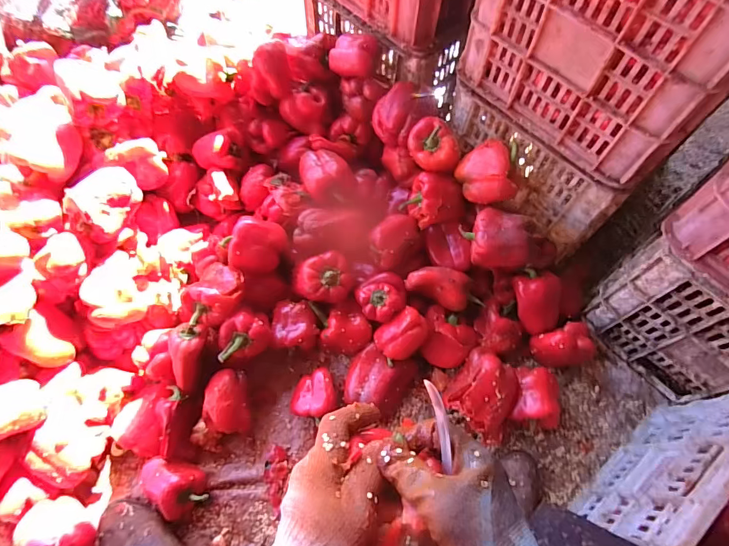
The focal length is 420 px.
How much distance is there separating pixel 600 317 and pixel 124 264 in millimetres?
861

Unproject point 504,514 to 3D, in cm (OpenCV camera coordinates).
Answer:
(9.6, 16.5, 28.6)

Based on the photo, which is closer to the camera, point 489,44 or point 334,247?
point 489,44

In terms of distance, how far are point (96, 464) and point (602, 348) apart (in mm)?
914

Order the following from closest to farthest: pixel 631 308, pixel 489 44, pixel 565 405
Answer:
1. pixel 489 44
2. pixel 631 308
3. pixel 565 405

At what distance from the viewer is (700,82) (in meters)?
0.455

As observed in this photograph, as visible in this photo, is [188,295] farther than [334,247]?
No

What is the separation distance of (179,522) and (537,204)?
0.811m

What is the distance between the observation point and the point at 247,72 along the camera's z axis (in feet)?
2.540

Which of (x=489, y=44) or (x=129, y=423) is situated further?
(x=129, y=423)

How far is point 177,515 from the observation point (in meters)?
0.649

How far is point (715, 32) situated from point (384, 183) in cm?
52.4

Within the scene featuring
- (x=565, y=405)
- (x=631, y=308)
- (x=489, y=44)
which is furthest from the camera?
(x=565, y=405)

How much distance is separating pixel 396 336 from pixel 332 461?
39.4cm

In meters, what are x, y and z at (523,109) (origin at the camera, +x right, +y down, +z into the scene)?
(0.250, -0.256, 0.654)

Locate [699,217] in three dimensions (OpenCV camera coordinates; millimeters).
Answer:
(421, -70, 524)

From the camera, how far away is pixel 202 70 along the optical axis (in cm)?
76.8

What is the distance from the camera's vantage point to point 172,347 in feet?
2.182

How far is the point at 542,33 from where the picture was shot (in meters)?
0.559

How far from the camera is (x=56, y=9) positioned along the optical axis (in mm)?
1016

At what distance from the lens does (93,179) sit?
0.688 meters

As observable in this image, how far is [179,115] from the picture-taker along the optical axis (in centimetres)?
83.1

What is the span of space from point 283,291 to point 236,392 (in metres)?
0.193
